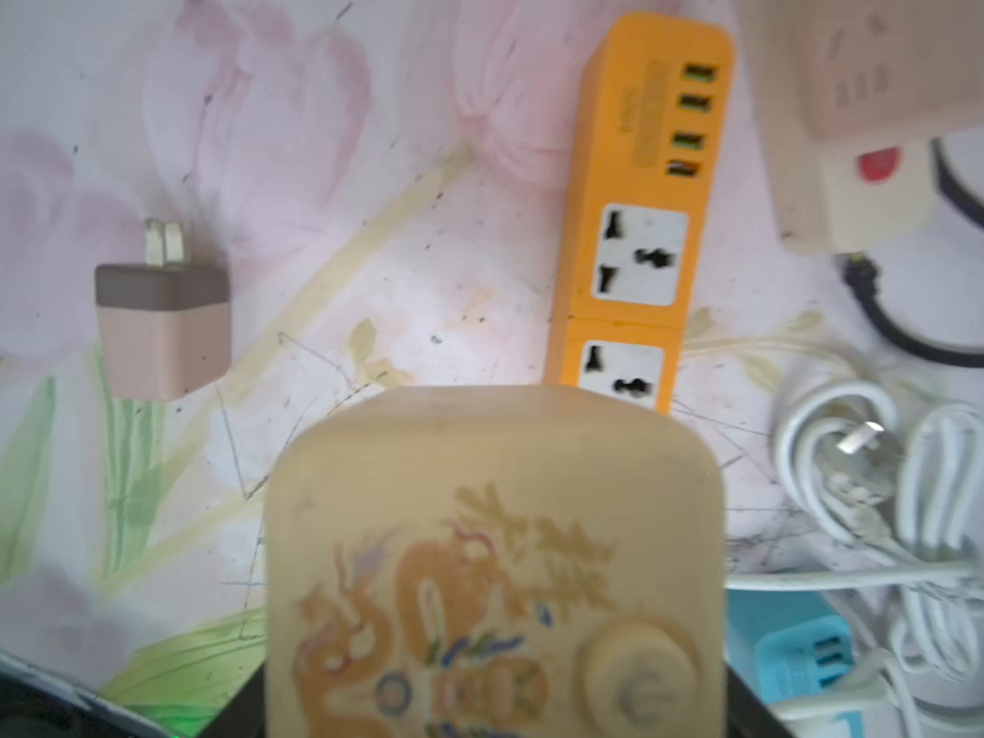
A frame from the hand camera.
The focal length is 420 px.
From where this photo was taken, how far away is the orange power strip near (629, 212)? 15.4 cm
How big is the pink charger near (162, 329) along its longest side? 6.5 cm
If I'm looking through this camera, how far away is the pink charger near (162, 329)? 14.5 cm
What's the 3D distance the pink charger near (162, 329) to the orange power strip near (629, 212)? 17.1 cm
